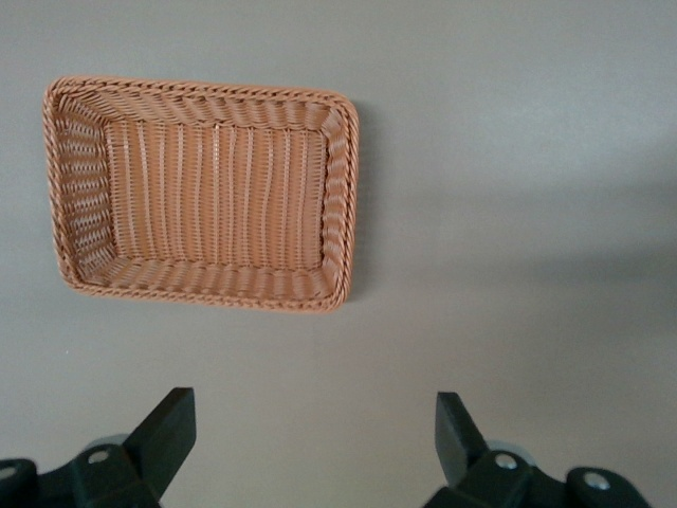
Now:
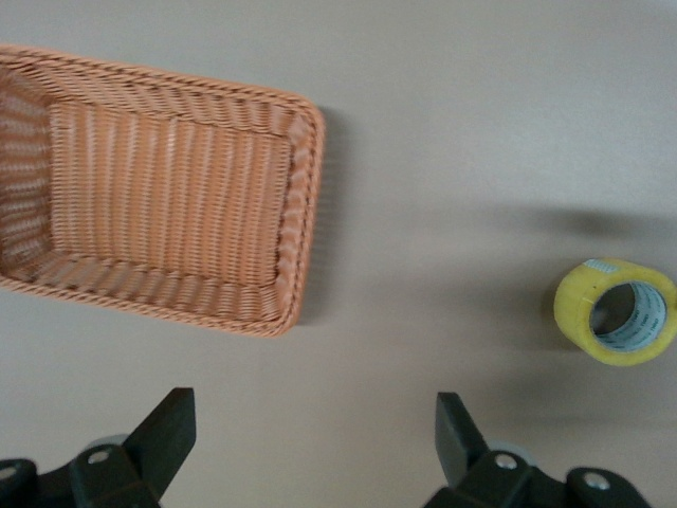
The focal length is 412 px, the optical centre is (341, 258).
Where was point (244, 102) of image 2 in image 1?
[282, 103]
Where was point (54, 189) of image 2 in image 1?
[114, 202]
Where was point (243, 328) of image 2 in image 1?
[300, 307]
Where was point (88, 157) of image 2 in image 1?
[142, 169]
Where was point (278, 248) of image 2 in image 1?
[322, 232]
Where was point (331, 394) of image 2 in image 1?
[381, 362]
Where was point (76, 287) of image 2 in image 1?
[146, 286]
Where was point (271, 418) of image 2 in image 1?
[328, 390]
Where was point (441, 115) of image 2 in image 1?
[459, 96]
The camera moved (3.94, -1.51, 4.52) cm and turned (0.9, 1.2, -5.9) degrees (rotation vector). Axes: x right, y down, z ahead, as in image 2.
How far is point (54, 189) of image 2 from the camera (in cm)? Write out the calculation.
In image 1: (114, 202)
Lens distortion: small
Corrected for the turn = (114, 202) rotated by (-0.9, -1.2, 5.9) degrees = (110, 184)
Disparity in x = 110 - 54 = 56 px
Pixels from centre = 110 - 341 = -231 px
Depth = (focal length * move right - pixels from centre * move ahead) / disparity = (412 * 3.94 - (-231) * 4.52) / 56 = (1623.28 - (-1044.12)) / 56 = 2667.4 / 56 = 47.6 cm
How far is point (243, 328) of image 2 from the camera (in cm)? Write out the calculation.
In image 1: (300, 307)
Lens distortion: small
Corrected for the turn = (300, 307) rotated by (-0.9, -1.2, 5.9) degrees = (286, 309)
Disparity in x = 286 - 243 = 43 px
Pixels from centre = 286 - 341 = -55 px
Depth = (focal length * move right - pixels from centre * move ahead) / disparity = (412 * 3.94 - (-55) * 4.52) / 43 = (1623.28 - (-248.6)) / 43 = 1871.88 / 43 = 43.5 cm
